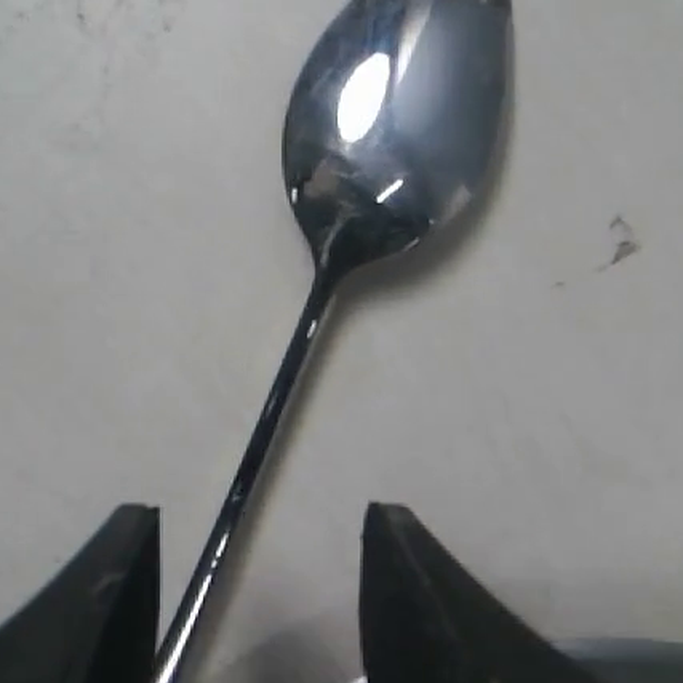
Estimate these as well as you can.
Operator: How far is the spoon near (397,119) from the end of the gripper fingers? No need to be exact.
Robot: 0.08 m
